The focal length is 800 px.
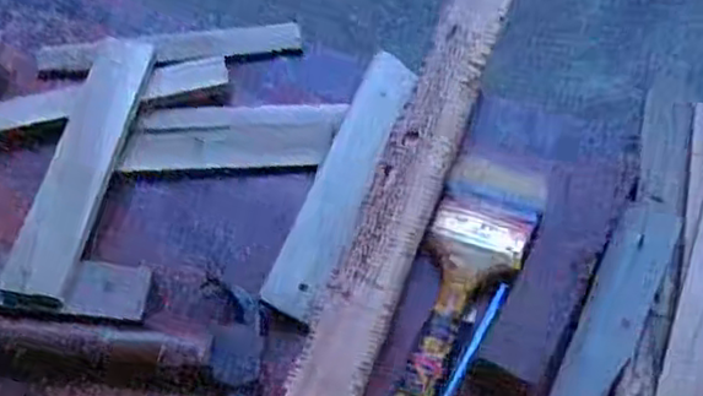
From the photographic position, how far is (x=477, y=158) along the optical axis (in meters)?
0.579

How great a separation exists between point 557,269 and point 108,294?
0.303 m

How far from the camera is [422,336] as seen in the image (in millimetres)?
526

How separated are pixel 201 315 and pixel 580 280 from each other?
256mm

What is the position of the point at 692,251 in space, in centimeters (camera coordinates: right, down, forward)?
(23.0, 3.6, 52.9)

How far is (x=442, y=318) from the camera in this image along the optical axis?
0.530 metres

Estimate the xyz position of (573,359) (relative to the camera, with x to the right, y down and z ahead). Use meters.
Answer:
(0.145, 0.106, 0.511)

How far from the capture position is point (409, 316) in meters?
0.531

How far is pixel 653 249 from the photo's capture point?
0.533 metres

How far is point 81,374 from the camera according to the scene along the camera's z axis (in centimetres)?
52.7

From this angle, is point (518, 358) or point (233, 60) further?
point (233, 60)

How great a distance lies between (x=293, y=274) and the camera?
1.785ft

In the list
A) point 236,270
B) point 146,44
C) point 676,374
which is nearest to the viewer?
point 676,374

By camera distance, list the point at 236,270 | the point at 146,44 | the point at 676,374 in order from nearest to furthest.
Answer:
the point at 676,374 → the point at 236,270 → the point at 146,44

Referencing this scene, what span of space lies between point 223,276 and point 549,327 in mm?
224

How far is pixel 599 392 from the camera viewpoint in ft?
1.638

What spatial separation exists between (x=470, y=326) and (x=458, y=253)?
0.051 meters

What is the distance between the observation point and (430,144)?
0.558 m

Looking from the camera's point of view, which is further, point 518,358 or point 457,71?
point 457,71

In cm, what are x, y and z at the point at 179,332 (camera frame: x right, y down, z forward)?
(-11.5, 9.0, 53.3)

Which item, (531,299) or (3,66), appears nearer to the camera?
(531,299)

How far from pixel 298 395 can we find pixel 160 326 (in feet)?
0.365

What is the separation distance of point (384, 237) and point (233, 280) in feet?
0.360
